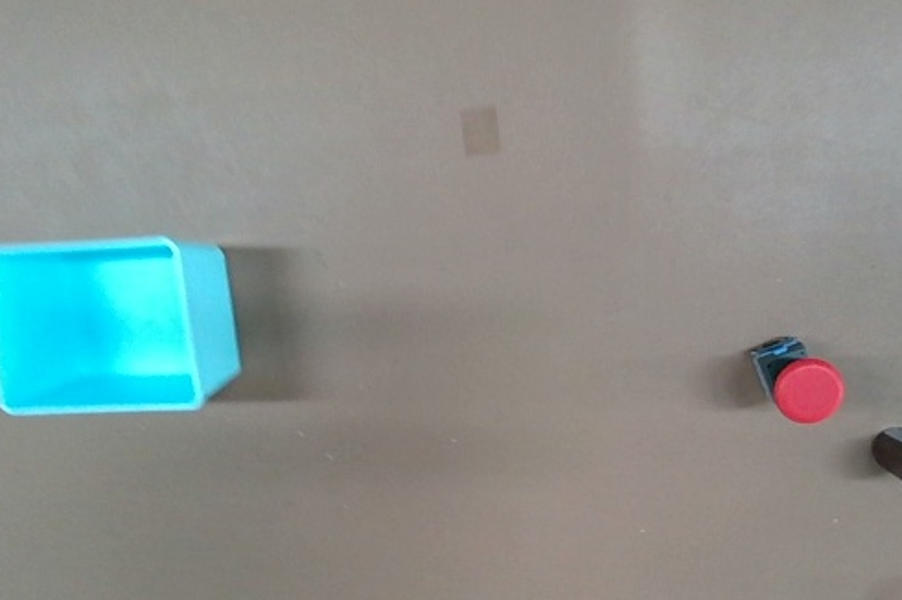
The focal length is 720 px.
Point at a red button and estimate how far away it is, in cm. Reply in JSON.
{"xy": [810, 387], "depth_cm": 40.7}
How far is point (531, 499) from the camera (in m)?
0.523
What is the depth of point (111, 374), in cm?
53.6
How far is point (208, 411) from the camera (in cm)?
53.4
